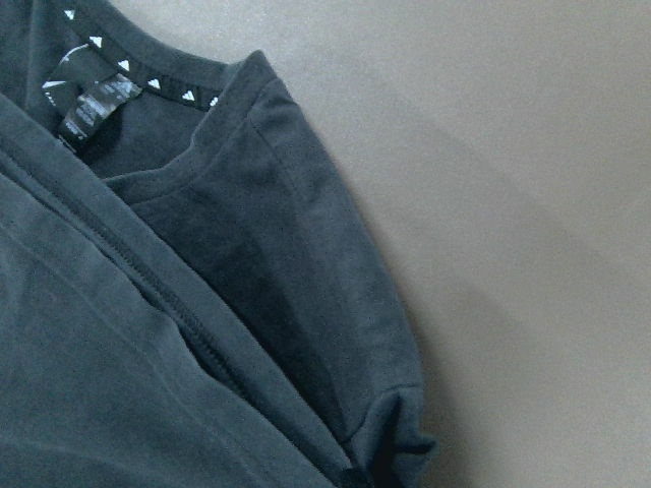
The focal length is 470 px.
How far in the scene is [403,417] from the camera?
17.3cm

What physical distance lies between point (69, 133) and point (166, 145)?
1.99 inches

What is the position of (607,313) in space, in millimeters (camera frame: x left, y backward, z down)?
(-115, -192, 29)

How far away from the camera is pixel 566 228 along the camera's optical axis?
19.8cm

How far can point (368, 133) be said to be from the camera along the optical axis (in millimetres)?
215

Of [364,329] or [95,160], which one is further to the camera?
[95,160]

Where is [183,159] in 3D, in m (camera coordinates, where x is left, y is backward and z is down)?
(0.067, -0.222, -0.039)

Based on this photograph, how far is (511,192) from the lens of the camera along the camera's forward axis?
0.664 feet

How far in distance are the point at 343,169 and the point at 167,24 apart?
0.386 feet

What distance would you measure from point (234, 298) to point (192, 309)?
0.023 meters

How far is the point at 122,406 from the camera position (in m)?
0.192

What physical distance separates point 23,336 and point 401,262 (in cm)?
16.7

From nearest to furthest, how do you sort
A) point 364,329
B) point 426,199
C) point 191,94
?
point 364,329
point 426,199
point 191,94

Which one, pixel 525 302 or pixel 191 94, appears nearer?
pixel 525 302

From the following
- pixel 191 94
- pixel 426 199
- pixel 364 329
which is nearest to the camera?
pixel 364 329

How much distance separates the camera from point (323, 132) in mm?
219

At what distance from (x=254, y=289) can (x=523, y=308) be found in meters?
0.116

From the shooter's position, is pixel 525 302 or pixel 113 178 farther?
pixel 113 178

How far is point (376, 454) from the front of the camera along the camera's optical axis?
6.82 inches

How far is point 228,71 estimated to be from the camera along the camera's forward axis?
22.5 cm

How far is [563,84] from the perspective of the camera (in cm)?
20.2

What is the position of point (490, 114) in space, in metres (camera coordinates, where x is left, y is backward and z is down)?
(-0.072, -0.206, -0.056)

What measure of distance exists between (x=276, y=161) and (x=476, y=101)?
0.305 feet
